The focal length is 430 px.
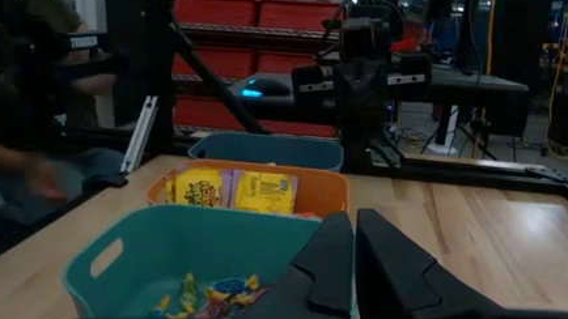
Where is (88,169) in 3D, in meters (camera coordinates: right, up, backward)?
(-0.330, -0.017, -0.729)

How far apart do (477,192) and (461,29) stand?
0.696 m

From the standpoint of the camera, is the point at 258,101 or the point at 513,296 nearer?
the point at 513,296

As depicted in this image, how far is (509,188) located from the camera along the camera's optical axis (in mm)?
723

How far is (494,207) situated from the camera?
2.113 feet

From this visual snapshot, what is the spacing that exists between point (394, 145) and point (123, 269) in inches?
21.68

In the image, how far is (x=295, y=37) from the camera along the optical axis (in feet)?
8.688

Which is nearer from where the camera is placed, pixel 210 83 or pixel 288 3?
pixel 210 83

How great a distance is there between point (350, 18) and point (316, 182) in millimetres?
243

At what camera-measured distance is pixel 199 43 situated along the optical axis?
2.786 m

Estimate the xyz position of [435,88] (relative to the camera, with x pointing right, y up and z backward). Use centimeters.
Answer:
(36.8, 17.3, -101.6)

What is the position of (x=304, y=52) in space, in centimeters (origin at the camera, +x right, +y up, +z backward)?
(13.1, 68.0, -270.4)

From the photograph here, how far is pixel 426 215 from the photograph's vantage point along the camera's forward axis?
1.980ft

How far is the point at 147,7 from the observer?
0.729m

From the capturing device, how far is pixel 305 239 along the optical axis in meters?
0.379

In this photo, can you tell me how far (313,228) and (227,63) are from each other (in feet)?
8.338

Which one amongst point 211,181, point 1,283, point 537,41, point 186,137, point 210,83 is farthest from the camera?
point 537,41

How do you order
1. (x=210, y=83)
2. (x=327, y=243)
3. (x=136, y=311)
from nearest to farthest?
1. (x=327, y=243)
2. (x=136, y=311)
3. (x=210, y=83)

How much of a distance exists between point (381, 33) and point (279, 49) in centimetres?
222.1

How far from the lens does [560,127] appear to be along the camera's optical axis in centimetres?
436.2

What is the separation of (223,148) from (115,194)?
16.8 cm

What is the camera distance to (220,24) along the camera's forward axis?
9.011 feet

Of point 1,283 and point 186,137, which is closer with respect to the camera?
point 1,283
